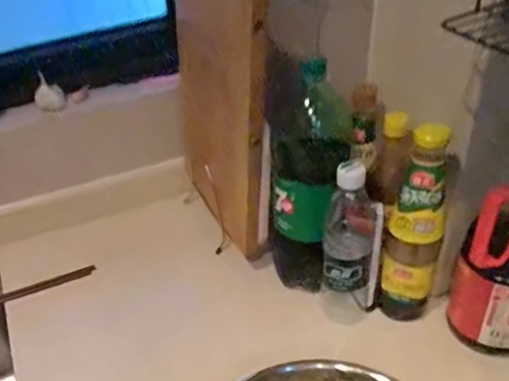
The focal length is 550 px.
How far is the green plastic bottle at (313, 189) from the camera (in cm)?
71.3
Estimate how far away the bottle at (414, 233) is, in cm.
66.9
